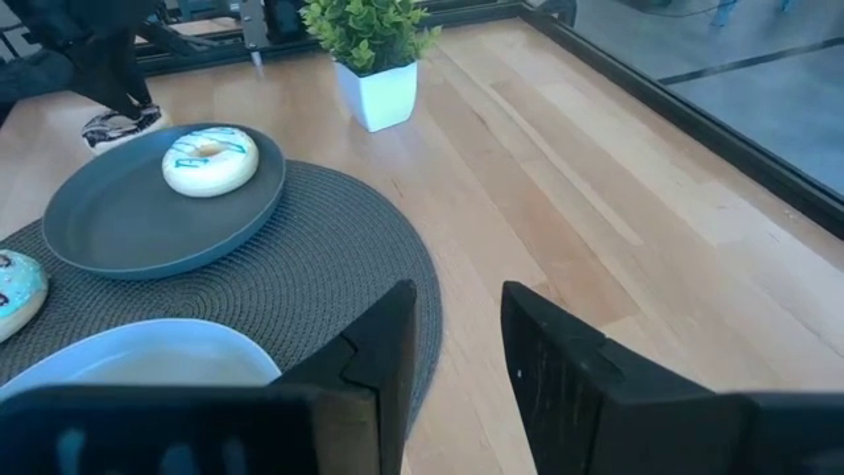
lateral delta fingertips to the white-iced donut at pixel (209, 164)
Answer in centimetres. 19.8 cm to the left.
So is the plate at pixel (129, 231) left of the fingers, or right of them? Left.
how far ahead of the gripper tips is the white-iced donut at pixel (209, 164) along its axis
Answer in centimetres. 27.8 cm.
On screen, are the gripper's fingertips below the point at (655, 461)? No.
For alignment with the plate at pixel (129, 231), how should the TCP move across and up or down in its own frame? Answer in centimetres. 26.3 cm to the left; 6.7 cm down.
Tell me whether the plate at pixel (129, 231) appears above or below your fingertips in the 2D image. Above.
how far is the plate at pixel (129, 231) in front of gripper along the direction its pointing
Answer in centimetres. 25.0 cm.
